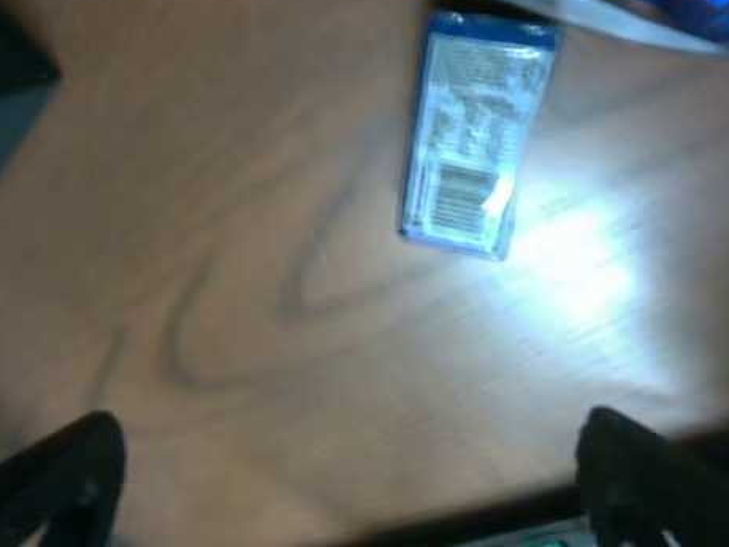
Q: Turn the picture upside down. Is the blue wrapper at (702, 0) now to the right or left of the blue packet at (473, 135)?
[1] right
[2] left
A: [2]
Q: Of the blue packet at (473, 135) and the blue wrapper at (702, 0), how many sit further right in the photo than the blue wrapper at (702, 0): none or one?
[1] none
[2] one
A: [1]
